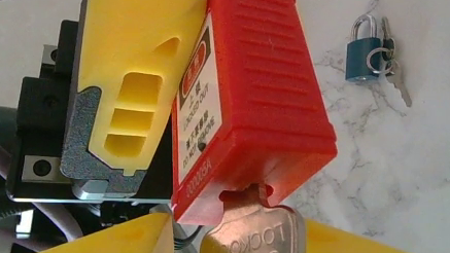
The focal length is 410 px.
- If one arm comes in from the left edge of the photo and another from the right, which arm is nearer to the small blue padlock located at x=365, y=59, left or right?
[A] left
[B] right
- B
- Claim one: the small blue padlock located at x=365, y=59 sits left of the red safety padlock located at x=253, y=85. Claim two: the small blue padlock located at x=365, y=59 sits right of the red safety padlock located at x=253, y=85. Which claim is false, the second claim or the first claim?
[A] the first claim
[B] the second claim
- A
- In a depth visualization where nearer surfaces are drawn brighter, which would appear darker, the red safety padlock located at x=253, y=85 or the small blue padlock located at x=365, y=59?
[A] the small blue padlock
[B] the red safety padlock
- A
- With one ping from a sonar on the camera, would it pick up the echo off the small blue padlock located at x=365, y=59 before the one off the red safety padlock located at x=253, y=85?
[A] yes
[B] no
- B
